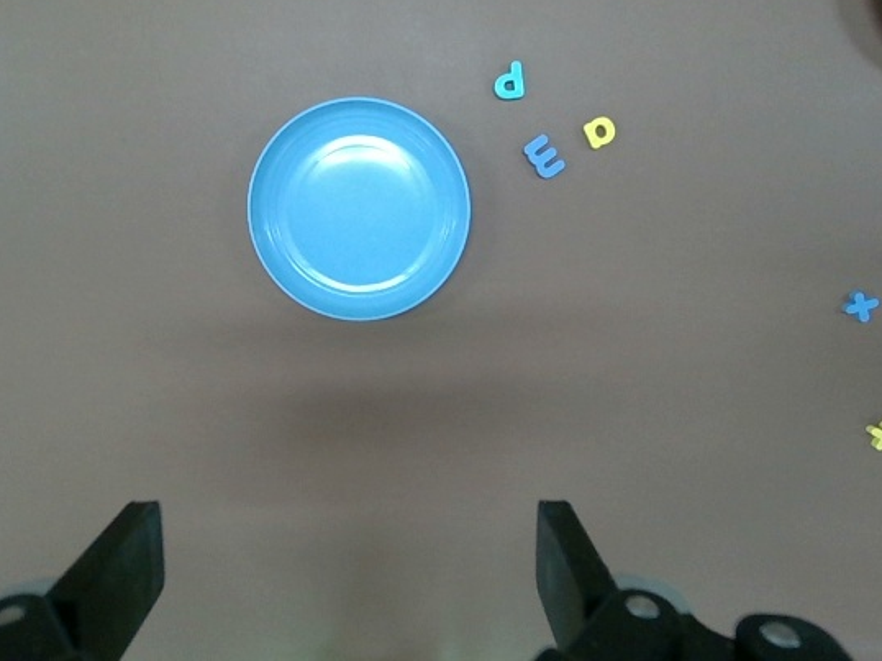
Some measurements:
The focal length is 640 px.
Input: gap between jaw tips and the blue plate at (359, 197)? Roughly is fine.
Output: 44cm
